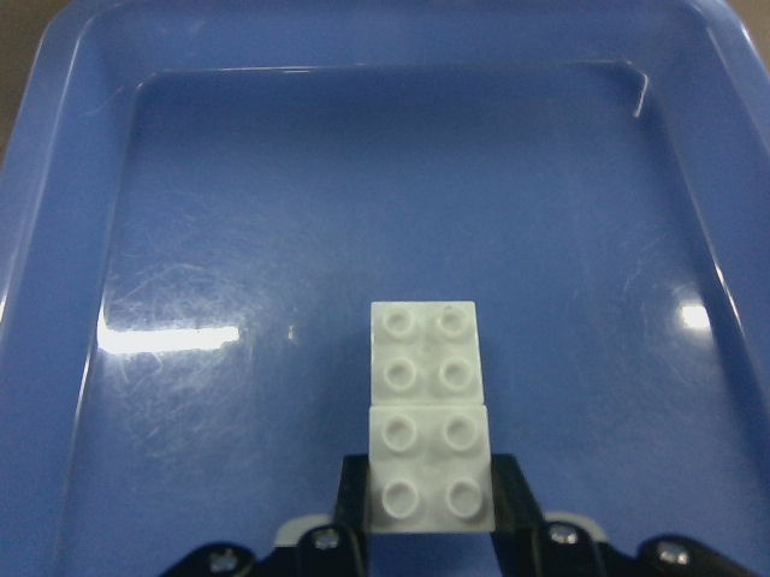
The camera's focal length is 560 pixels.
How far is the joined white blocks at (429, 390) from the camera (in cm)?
15.0
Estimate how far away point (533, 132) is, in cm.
22.6
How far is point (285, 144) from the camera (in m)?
0.22
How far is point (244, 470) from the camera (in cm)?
16.5
